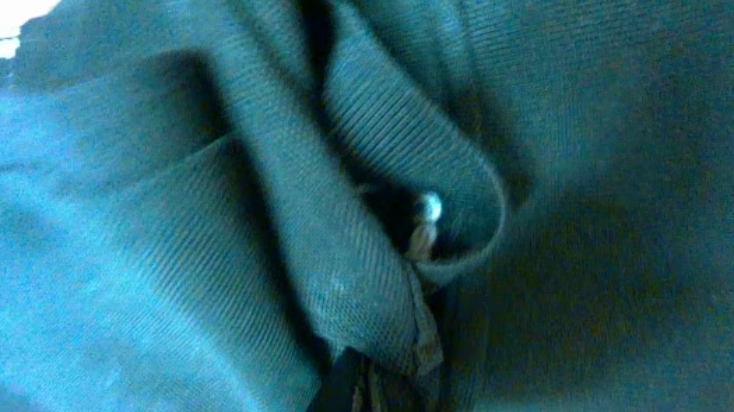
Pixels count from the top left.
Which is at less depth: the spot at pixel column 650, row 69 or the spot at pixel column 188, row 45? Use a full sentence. From the camera's viewpoint, the closer of the spot at pixel column 650, row 69 and the spot at pixel column 188, row 45 is the spot at pixel column 650, row 69.
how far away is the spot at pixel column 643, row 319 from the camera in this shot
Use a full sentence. Seen from the camera, the spot at pixel column 643, row 319 lies at a depth of 10.0 centimetres.
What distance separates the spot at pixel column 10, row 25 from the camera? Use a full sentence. The spot at pixel column 10, row 25 lies at roughly 14.9 centimetres from the camera.
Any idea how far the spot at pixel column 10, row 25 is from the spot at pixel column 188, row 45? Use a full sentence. The straight-line distance between the spot at pixel column 10, row 25 and the spot at pixel column 188, row 45 is 8.6 centimetres.
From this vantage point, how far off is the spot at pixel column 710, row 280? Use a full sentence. The range from the camera to the spot at pixel column 710, row 280 is 9.5 centimetres.
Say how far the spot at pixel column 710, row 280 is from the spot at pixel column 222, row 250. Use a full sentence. The Euclidean distance from the spot at pixel column 710, row 280 to the spot at pixel column 222, row 250 measures 10.9 centimetres.
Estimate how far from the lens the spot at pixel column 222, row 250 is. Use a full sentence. The spot at pixel column 222, row 250 has a depth from the camera of 11.0 centimetres.
